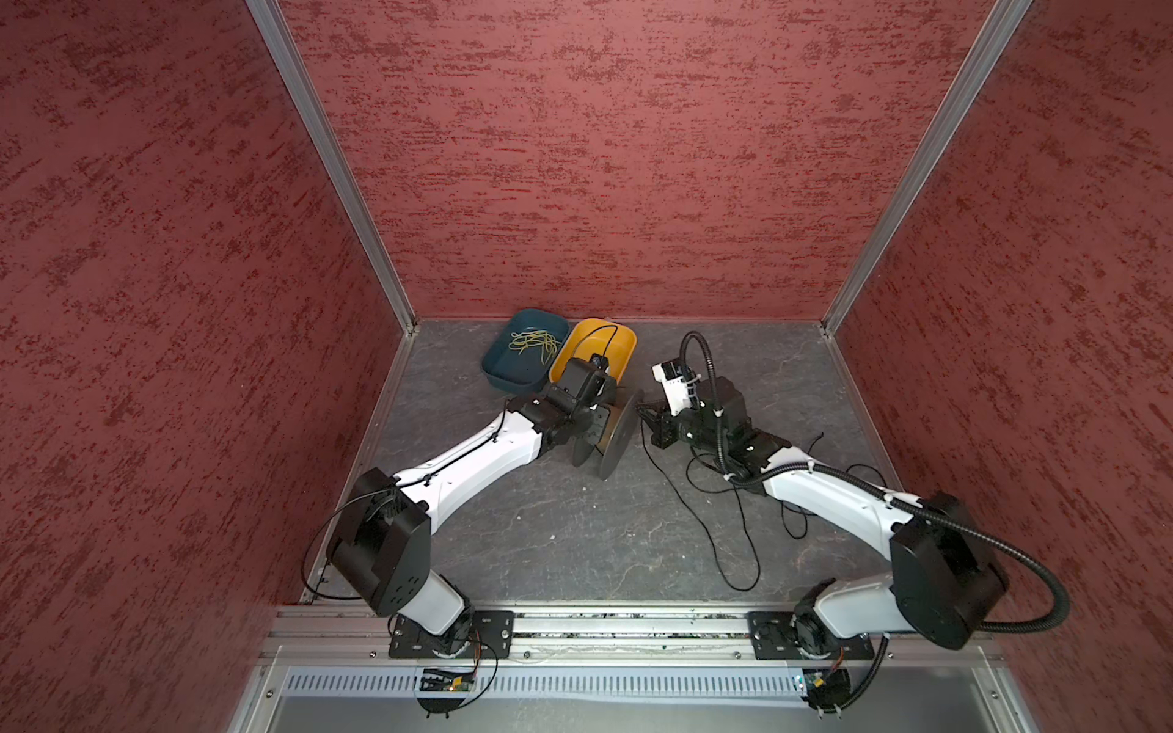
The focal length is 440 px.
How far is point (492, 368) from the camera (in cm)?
111.9
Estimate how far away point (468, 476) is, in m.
0.496
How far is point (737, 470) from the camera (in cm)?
62.8
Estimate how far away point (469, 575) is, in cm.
82.8
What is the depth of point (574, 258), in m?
1.104
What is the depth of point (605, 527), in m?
0.882
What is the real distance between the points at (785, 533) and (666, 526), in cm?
22.7
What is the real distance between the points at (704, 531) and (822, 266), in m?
0.724
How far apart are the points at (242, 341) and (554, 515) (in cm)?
61.6
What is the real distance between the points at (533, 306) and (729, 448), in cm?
74.9
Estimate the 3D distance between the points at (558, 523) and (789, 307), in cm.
84.5
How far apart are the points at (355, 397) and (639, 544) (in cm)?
72.3
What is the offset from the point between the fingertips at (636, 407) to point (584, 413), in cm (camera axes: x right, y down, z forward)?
-9.6, 0.3, -6.6
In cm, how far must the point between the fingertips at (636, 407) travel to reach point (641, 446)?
19.1
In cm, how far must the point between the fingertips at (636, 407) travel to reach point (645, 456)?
19.3
